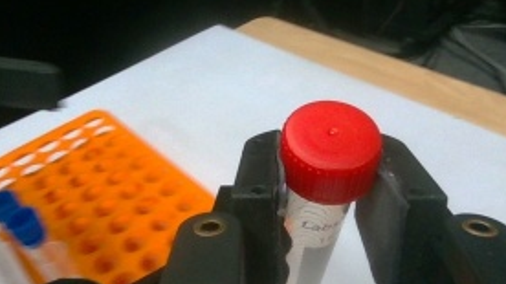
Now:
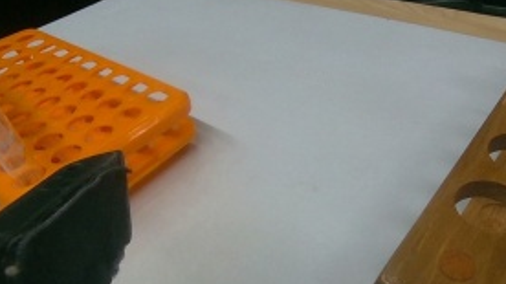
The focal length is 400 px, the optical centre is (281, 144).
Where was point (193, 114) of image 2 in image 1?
hidden
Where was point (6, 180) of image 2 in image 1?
out of view
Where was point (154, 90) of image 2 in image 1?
hidden
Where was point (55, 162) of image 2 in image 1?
out of view
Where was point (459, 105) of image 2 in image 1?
out of view
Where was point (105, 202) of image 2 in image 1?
on the gripper
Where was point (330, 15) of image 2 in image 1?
[393, 104]
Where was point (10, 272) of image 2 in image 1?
on the gripper
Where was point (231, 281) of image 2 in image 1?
out of view
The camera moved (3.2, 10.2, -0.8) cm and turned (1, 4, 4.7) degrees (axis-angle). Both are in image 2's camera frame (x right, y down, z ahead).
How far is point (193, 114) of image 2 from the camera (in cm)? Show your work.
Match in image 1: hidden, so can't triangulate
Estimated depth ≈ 33.5 cm
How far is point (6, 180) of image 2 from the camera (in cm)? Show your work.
Match in image 1: out of view, so can't triangulate
Estimated depth ≈ 21.9 cm
